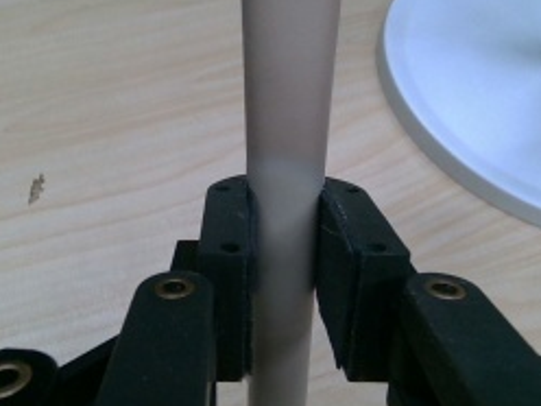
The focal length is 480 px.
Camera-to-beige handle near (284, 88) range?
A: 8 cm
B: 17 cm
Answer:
A: 8 cm
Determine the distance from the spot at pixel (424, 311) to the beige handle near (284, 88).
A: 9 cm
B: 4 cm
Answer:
B: 4 cm
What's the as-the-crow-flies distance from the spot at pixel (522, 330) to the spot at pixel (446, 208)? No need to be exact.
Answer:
6 cm
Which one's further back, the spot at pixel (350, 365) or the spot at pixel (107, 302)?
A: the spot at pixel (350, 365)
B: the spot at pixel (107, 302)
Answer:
B: the spot at pixel (107, 302)
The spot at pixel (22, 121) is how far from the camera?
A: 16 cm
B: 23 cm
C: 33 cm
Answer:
B: 23 cm
